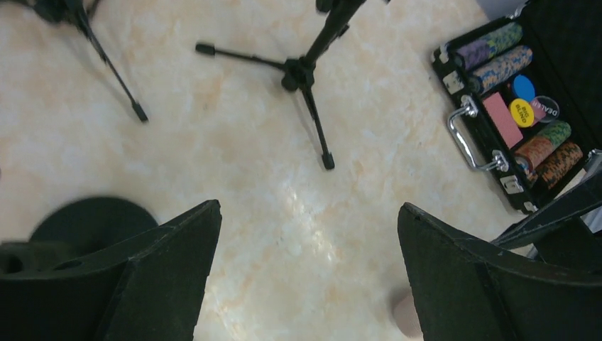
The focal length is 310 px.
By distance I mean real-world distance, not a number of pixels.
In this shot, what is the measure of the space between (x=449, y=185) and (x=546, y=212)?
208mm

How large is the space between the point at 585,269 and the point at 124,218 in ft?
1.330

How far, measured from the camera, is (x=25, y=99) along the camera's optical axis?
0.289 m

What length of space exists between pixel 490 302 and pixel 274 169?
1.004 feet

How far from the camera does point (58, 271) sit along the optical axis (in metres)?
0.068

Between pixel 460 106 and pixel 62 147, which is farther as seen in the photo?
pixel 460 106

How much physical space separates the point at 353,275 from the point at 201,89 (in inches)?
11.18

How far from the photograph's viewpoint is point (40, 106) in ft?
0.960

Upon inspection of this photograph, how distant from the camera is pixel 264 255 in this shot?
1.117 feet

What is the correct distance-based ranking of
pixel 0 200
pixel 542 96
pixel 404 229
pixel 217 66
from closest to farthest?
pixel 404 229, pixel 0 200, pixel 217 66, pixel 542 96

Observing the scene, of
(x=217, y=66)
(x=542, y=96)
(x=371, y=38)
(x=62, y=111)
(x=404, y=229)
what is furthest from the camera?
(x=542, y=96)

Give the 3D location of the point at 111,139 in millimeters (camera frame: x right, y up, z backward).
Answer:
(-198, 31, -309)

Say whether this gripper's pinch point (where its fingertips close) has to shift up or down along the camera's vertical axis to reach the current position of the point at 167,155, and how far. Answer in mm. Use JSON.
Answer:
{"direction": "up", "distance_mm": 35}

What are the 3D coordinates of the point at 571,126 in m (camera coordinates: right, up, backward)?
(0.476, 0.080, -0.543)

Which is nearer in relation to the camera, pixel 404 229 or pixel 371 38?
pixel 404 229

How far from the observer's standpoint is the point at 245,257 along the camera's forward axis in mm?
332

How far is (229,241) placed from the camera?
330 millimetres

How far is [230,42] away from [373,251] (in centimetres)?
31.7

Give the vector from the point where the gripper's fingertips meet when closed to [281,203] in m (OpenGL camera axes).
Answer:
(-0.029, -0.019, -0.210)

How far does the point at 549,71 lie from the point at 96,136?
2.330ft

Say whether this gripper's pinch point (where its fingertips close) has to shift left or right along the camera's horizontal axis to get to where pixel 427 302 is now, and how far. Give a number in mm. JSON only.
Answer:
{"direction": "right", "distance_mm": 44}

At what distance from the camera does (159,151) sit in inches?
12.72

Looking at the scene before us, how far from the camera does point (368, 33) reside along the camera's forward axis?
0.463 meters

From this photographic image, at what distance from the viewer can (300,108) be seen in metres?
0.395

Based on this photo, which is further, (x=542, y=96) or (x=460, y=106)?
(x=542, y=96)

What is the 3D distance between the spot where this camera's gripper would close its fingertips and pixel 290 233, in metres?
0.215

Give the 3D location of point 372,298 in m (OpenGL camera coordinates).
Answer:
(0.082, -0.158, -0.376)
